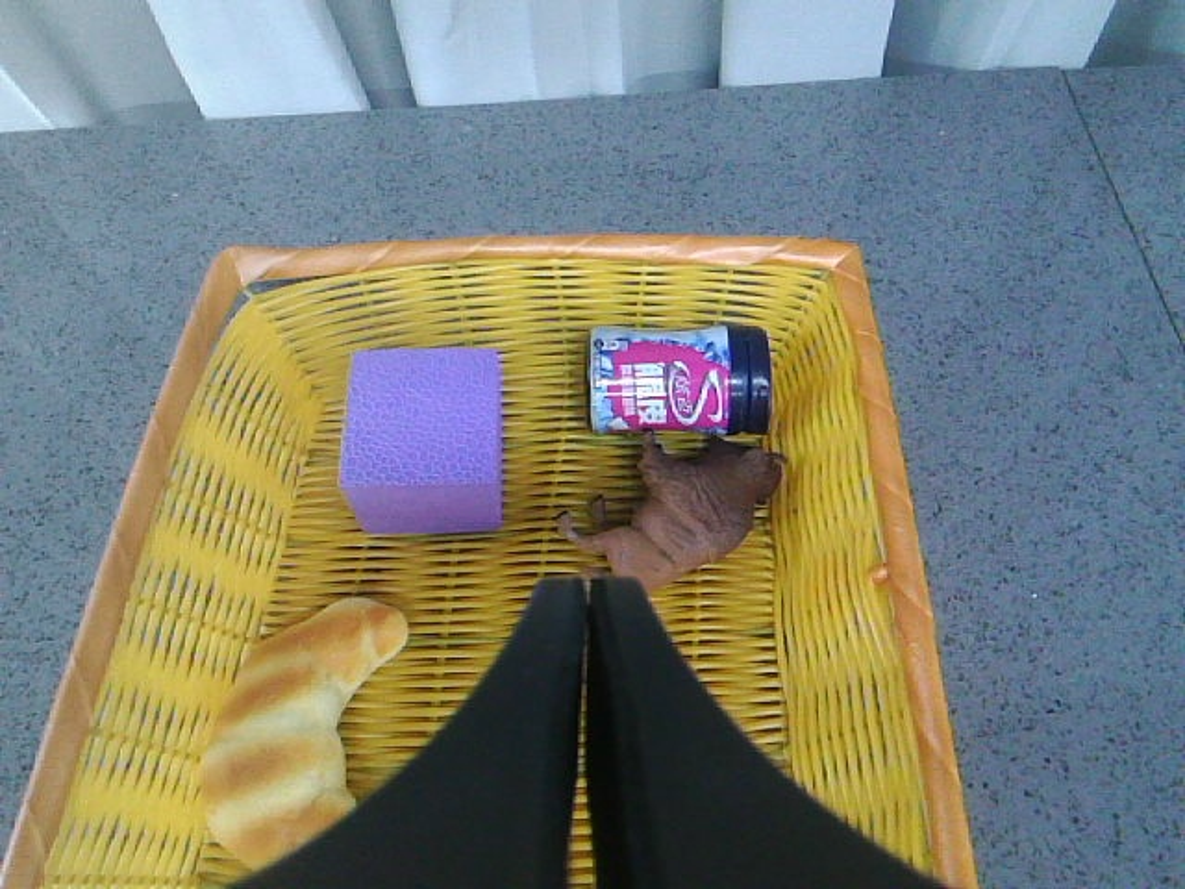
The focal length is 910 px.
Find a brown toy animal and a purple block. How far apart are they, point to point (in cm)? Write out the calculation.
Brown toy animal: pixel (693, 519), depth: about 37.0 cm
Purple block: pixel (421, 439), depth: about 35.6 cm
Gap in the image plane: about 11.3 cm
Depth gap = 37.0 - 35.6 = 1.4 cm
Distance = sqrt(gap in the image plane^2 + depth gap^2) = sqrt(11.3^2 + 1.4^2) = 11.4 cm
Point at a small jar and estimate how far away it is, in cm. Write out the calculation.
Pixel: (689, 380)
Edges: (589, 379), (771, 379)
Size in pixels = 771 - 589 = 182 px
Actual size: about 7.7 cm
Distance = focal length * actual size / size in pixels = 910 * 7.7 / 182 = 38.5 cm
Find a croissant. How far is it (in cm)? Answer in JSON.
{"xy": [273, 763], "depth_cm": 31.7}
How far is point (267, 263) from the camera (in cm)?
40.5
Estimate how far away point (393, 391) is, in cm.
36.5
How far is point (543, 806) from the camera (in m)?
0.065
